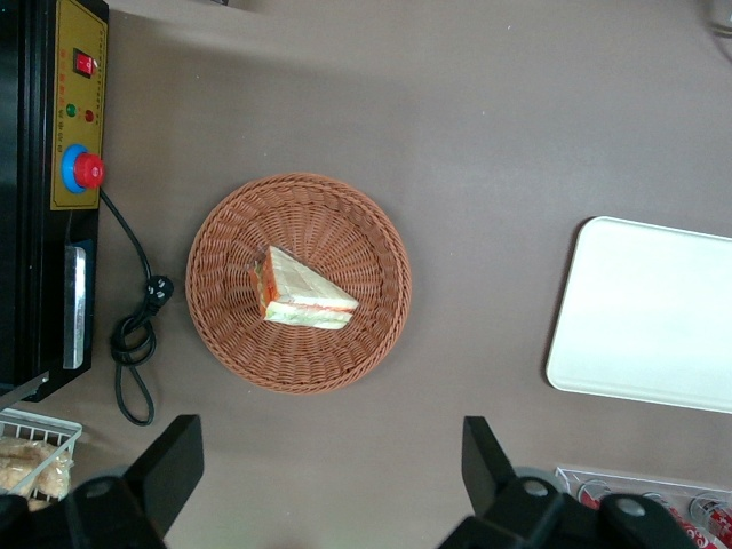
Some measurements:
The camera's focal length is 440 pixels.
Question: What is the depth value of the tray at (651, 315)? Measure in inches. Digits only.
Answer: 26.0

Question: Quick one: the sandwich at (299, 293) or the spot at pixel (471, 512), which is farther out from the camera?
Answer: spot at pixel (471, 512)

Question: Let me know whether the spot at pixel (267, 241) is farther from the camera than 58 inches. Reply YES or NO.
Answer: NO

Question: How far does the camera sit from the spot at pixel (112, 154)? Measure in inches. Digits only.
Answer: 23.3

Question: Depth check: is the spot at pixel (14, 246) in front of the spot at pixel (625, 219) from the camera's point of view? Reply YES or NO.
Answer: YES

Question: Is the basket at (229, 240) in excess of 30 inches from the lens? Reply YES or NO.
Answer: NO

